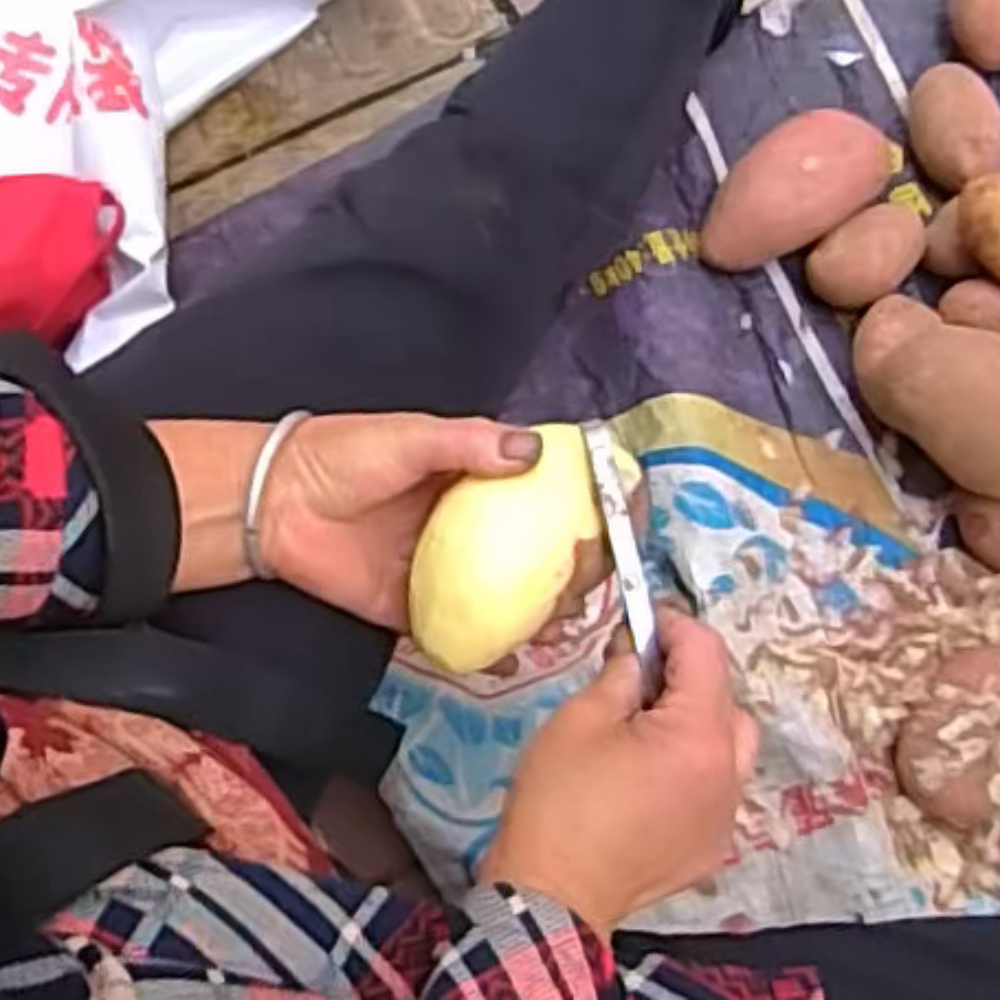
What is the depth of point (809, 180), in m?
0.821
